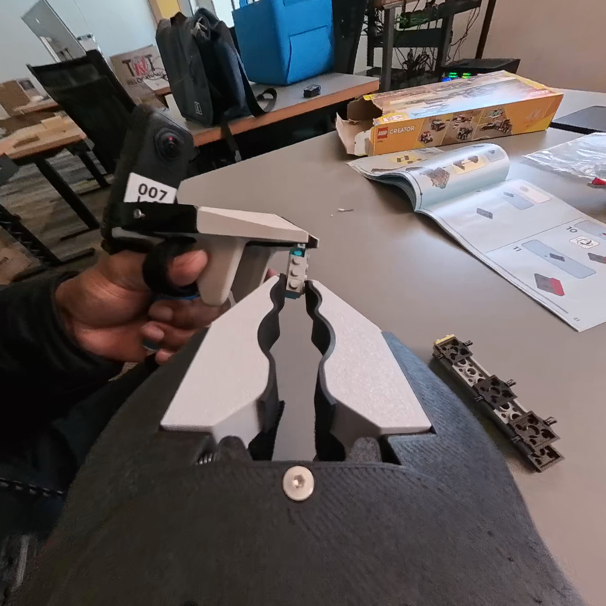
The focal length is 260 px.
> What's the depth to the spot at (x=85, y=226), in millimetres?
Roughly 2383 mm
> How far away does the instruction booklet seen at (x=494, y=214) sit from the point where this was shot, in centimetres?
Roughly 28.6 cm
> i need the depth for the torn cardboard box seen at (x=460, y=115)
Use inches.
Roughly 15.8 in
